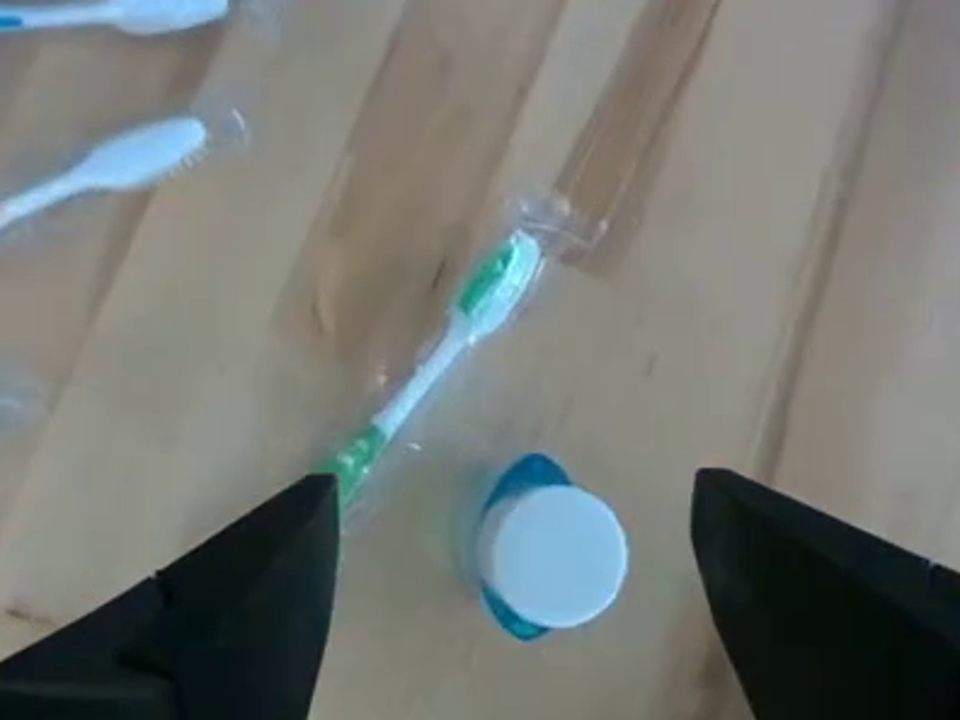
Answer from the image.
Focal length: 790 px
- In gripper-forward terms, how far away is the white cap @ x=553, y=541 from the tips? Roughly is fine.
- Something like 1 centimeter.
